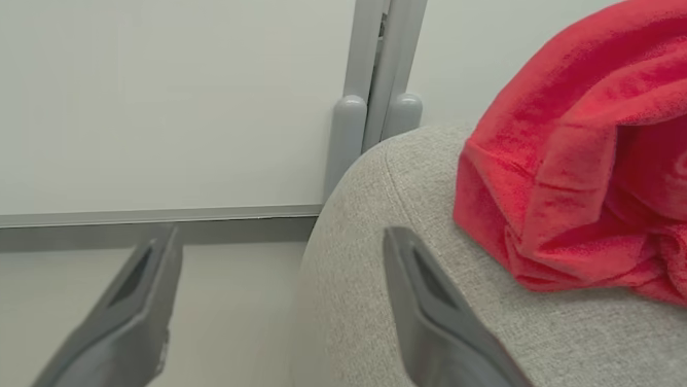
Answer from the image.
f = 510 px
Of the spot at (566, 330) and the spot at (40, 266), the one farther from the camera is the spot at (40, 266).
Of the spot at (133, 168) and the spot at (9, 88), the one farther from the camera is the spot at (133, 168).
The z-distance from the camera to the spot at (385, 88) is 617 millimetres.
